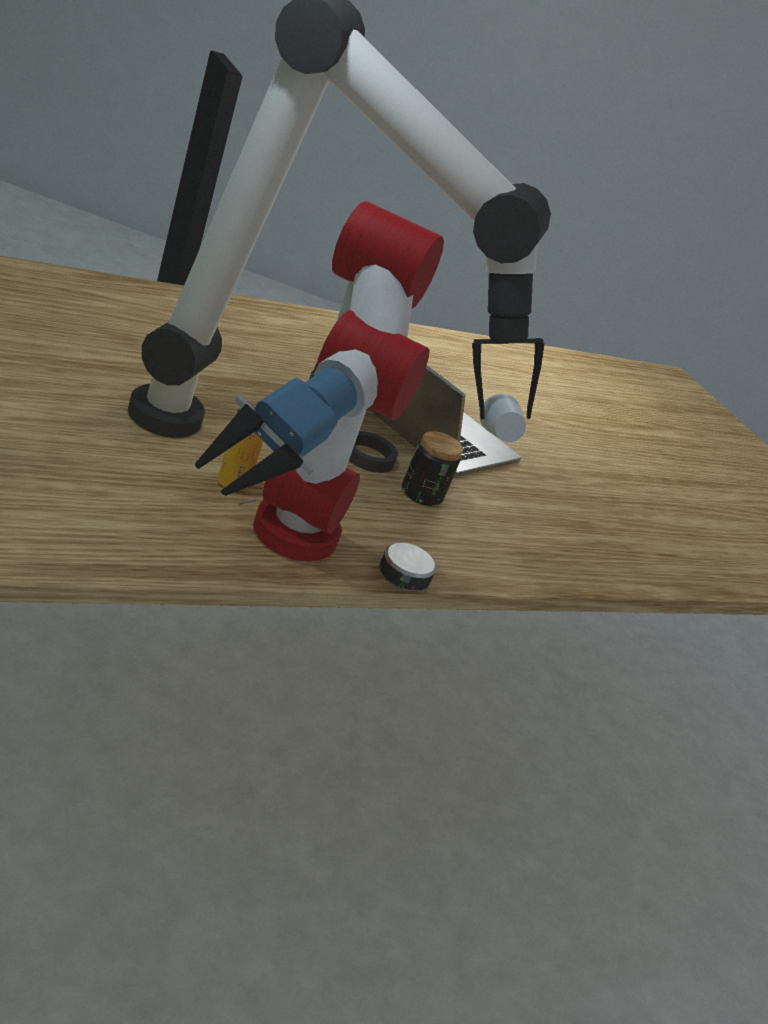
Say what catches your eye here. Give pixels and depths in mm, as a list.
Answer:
- jar [432,468]: 1784 mm

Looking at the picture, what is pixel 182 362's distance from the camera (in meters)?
1.662

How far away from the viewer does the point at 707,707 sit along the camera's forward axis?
3.125m

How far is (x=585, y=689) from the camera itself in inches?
117.95

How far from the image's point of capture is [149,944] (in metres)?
1.907

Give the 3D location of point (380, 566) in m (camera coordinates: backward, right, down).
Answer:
(-1.611, -0.005, 0.085)

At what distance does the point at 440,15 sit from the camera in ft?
13.711

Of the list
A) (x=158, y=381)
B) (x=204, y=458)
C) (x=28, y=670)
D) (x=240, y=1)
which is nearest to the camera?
(x=204, y=458)

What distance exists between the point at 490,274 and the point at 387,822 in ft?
4.376

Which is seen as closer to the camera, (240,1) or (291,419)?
(291,419)

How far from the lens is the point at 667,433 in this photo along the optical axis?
2.499m

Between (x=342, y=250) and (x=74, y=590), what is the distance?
1.844 feet

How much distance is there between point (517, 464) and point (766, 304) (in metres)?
3.029

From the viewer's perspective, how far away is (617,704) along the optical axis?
117.62 inches

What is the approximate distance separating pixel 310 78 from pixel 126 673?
149.8cm

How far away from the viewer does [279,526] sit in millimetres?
1562

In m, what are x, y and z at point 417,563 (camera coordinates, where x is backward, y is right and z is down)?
(-1.604, 0.052, 0.080)

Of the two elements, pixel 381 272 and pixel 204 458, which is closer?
pixel 204 458
